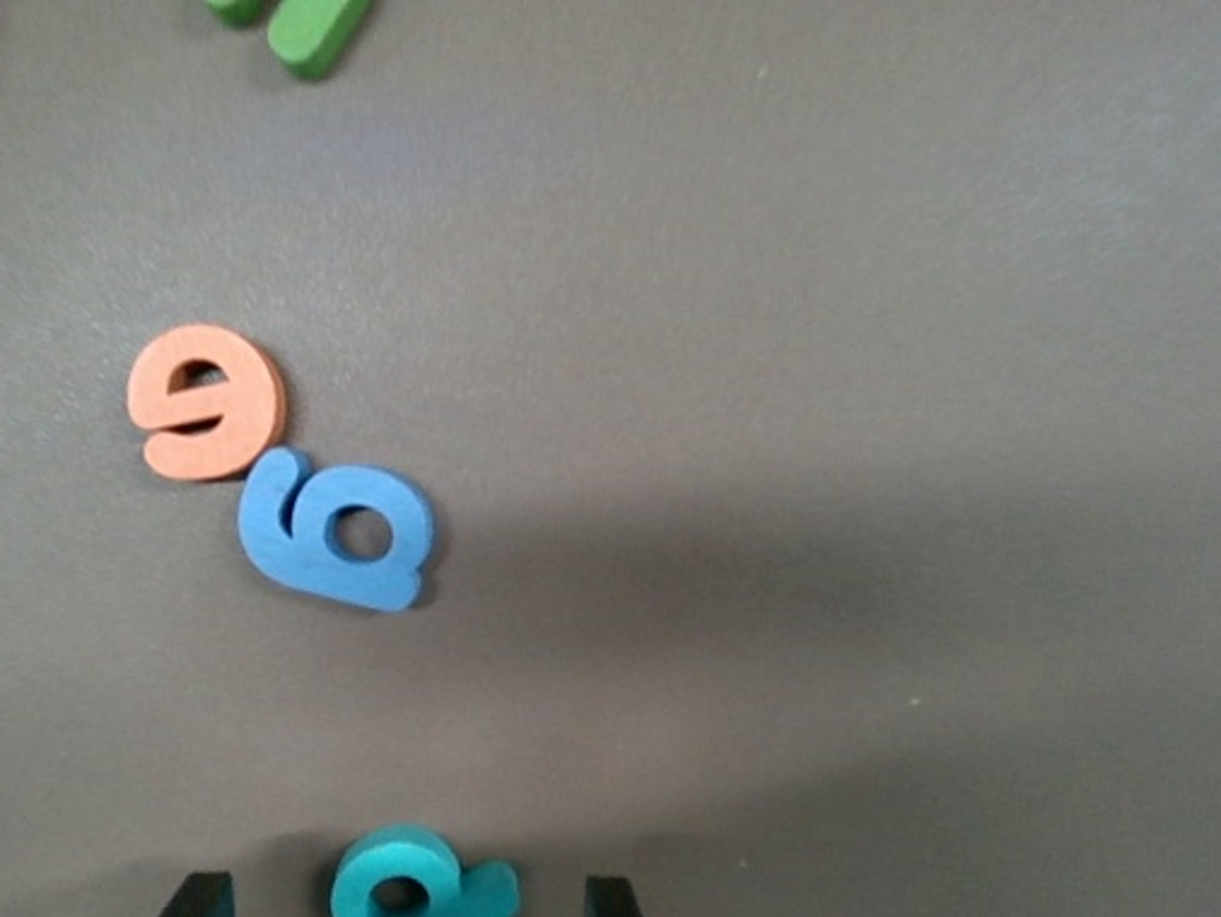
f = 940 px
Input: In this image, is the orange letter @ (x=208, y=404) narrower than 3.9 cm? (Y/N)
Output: Y
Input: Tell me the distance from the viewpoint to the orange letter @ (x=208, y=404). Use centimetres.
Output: ~15.9 cm
